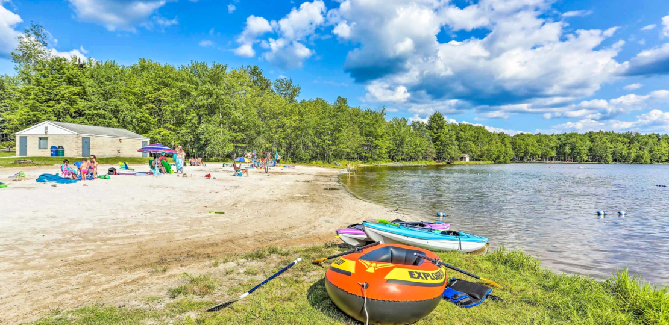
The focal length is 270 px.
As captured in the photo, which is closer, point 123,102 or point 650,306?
point 650,306

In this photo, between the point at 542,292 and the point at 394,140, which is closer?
the point at 542,292

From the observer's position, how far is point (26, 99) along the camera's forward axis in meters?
36.3

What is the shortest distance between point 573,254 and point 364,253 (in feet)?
26.1

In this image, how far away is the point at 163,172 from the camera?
2097 cm

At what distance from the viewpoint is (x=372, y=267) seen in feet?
13.8

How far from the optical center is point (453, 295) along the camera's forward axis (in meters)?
4.97

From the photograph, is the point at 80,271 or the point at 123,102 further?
the point at 123,102

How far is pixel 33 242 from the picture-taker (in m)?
6.81

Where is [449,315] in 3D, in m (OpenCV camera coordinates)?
(1.92, 2.55, 4.49)

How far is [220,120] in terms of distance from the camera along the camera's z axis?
4181 centimetres

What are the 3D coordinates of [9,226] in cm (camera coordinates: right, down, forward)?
(-930, 184, 769)

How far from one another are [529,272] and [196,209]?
1183cm

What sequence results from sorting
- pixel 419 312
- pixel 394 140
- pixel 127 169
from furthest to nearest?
pixel 394 140 > pixel 127 169 > pixel 419 312

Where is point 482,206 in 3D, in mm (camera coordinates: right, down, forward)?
(9564, 2824, 17375)

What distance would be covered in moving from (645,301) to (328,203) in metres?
12.4

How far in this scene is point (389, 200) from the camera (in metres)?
18.4

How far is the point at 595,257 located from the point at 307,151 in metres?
51.7

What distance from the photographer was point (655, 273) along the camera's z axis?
7.48 m

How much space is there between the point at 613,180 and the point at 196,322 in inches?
2096

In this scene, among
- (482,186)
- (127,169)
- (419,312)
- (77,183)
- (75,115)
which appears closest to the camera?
(419,312)

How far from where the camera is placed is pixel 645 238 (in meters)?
10.9

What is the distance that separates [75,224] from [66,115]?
42657 mm
